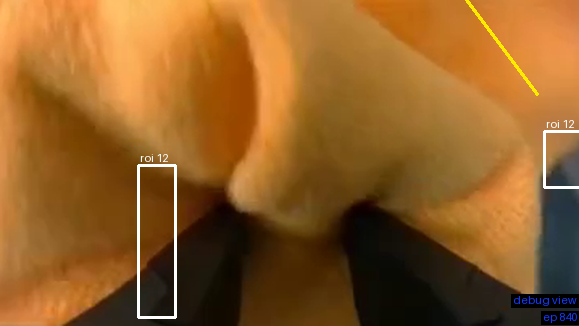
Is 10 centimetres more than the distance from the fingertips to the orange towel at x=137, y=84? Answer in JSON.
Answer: {"estimate": true}
